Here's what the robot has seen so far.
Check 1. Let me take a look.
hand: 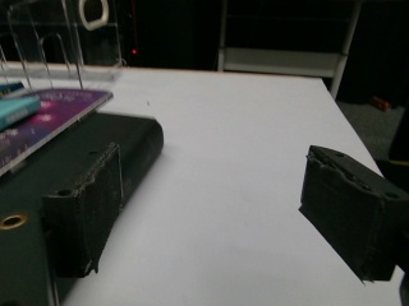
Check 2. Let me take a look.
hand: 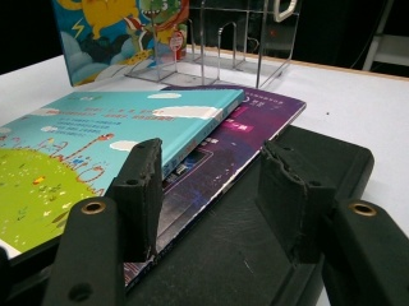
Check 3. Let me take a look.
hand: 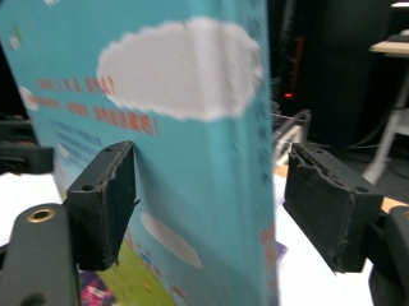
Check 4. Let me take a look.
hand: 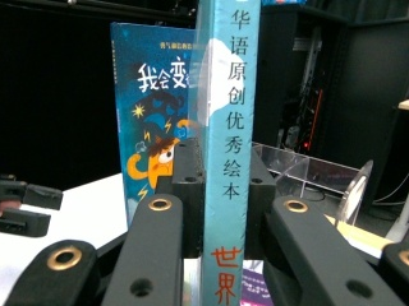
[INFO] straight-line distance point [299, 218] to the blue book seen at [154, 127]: 312 millimetres
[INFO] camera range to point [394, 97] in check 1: 1991 millimetres
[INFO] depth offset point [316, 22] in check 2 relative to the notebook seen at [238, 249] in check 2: 1483 millimetres
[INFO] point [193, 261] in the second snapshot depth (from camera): 146 millimetres
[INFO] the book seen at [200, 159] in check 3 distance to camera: 90 millimetres
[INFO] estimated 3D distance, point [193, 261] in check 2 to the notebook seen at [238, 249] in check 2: 25 millimetres
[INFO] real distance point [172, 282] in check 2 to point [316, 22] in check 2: 1832 millimetres
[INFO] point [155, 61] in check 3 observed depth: 90 millimetres
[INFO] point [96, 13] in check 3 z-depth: 88 millimetres
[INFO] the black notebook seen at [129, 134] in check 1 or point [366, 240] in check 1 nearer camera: point [366, 240] in check 1
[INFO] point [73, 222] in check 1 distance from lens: 66 millimetres
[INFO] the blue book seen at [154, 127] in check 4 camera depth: 367 millimetres
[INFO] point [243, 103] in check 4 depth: 72 millimetres
